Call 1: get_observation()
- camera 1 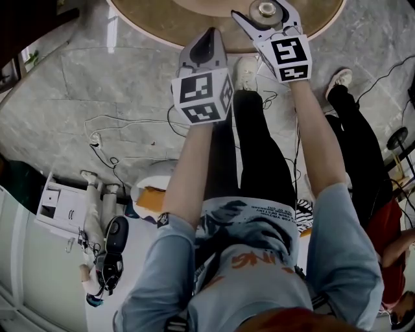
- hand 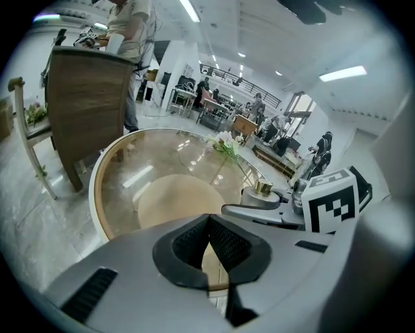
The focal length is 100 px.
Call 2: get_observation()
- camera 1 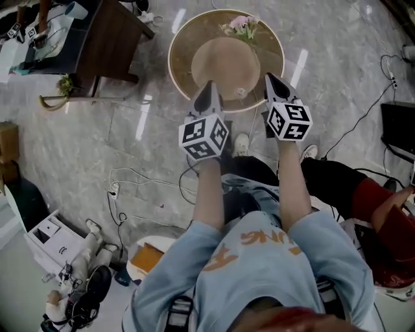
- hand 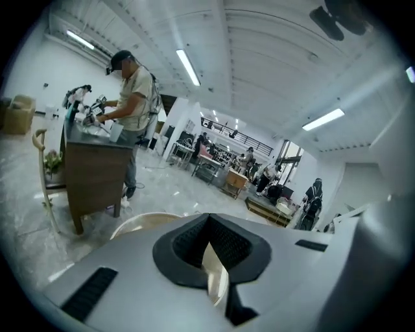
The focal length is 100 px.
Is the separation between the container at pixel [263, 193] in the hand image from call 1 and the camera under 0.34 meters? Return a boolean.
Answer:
true
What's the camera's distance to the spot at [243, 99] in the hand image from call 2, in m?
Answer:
It's 2.53 meters away.
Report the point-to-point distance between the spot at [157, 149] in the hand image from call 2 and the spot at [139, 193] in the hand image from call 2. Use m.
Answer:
It's about 2.47 meters.
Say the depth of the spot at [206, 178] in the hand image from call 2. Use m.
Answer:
3.32 meters from the camera.
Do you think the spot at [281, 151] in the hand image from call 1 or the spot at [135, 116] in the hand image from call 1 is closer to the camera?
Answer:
Pretty sure it's the spot at [135, 116] in the hand image from call 1.
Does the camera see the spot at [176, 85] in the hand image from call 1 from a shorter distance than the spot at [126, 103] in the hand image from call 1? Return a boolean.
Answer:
false
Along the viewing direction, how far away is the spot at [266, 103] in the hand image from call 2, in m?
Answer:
About 2.13 meters.
